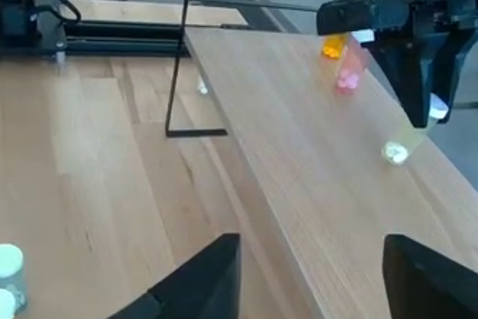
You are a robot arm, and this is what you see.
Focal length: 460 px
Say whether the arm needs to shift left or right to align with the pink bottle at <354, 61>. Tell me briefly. The answer is right.
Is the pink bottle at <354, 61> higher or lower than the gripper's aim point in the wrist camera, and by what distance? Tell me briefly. About 8 millimetres up.
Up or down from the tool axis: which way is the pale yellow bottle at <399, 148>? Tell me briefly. The gripper should go down.
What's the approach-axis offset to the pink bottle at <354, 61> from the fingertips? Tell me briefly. Something like 375 millimetres.
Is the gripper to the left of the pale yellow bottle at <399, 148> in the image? Yep
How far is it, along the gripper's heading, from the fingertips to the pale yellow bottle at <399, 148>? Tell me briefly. Roughly 293 millimetres ahead of the tips.
